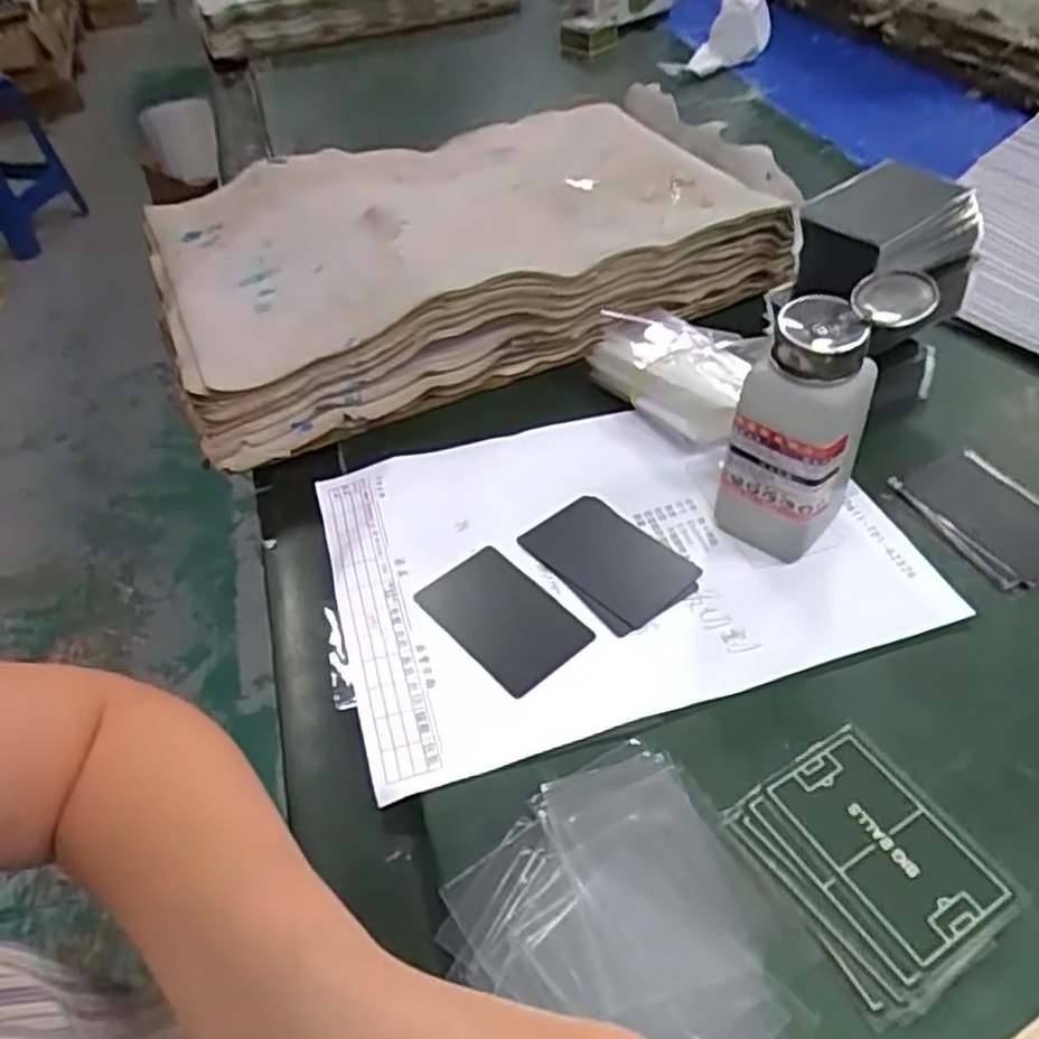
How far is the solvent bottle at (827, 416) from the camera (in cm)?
39.8
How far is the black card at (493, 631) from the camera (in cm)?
41.1
